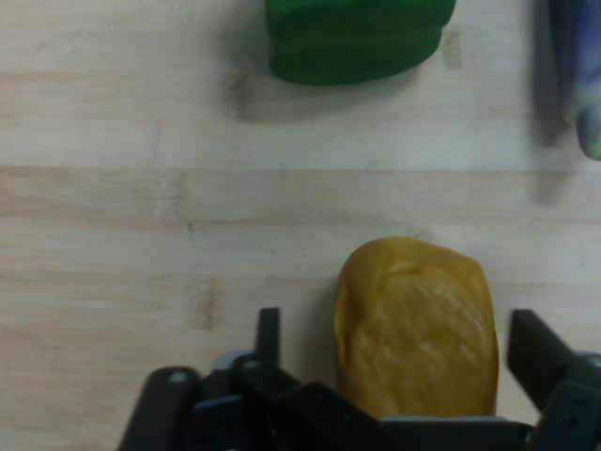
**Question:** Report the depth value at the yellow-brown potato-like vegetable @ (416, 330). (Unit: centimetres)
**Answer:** ~18.1 cm

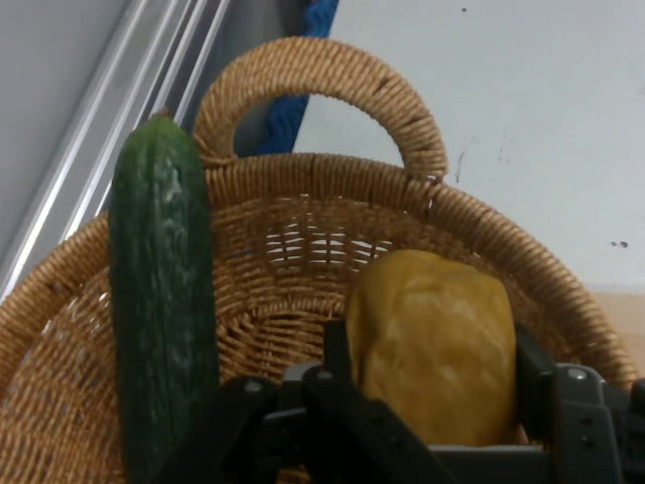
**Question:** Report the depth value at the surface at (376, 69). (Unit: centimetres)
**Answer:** ~22.8 cm

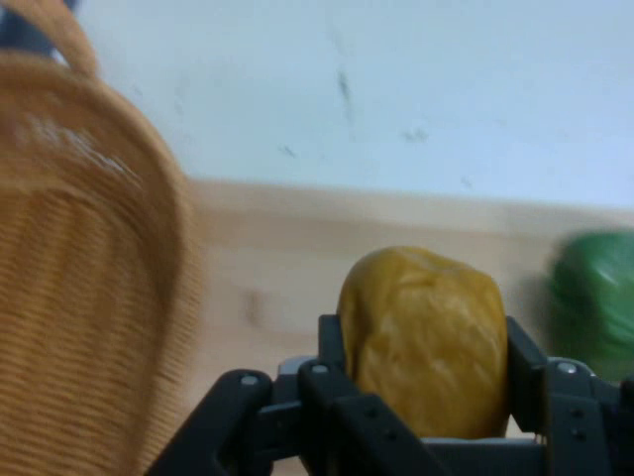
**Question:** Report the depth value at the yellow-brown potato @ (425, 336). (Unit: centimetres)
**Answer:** ~15.3 cm

